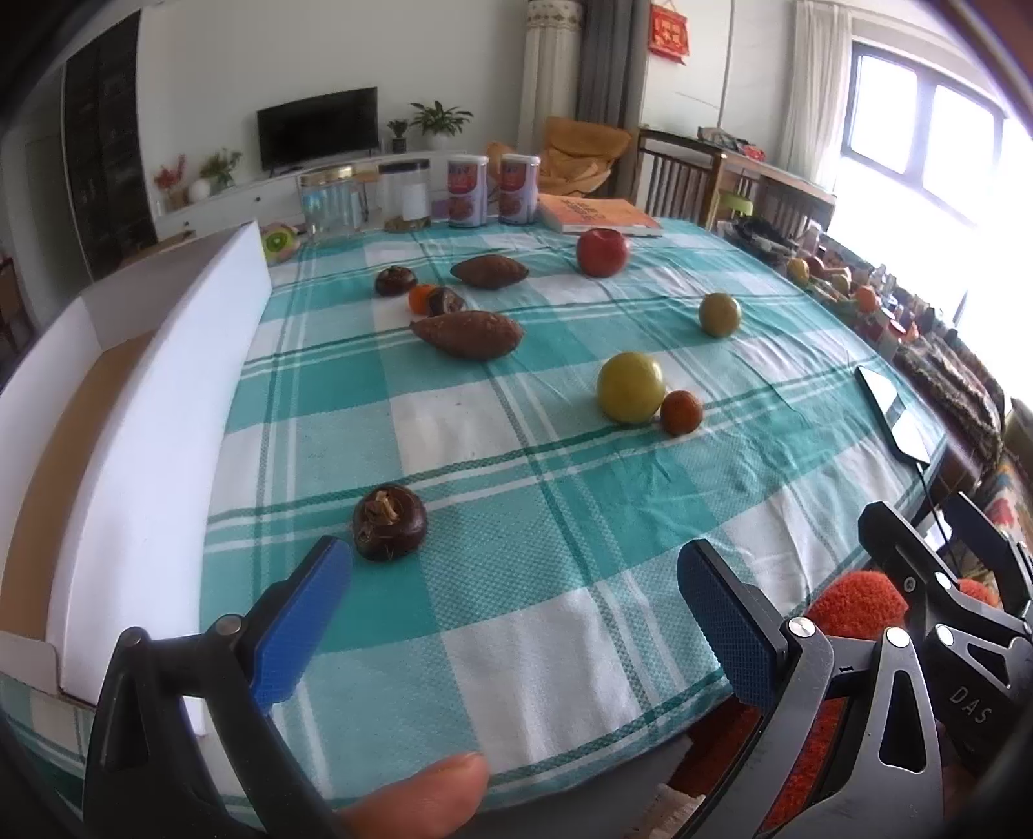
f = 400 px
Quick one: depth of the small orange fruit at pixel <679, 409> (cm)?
26.6
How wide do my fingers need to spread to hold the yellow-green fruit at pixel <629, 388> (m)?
0.049
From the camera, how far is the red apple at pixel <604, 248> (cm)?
43.3
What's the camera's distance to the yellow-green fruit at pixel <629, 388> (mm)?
261
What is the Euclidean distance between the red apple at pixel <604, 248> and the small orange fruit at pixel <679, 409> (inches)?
10.3
